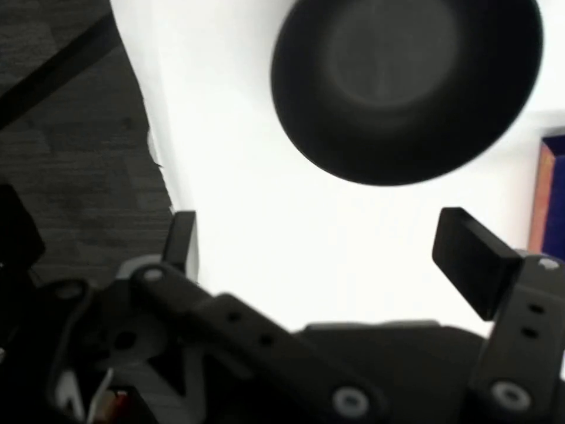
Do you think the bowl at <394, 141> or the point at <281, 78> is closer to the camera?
The point at <281, 78>.
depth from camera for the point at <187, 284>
Around 10.4 cm.
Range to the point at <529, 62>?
Around 28.2 cm.
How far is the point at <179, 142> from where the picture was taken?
Around 40.6 cm.
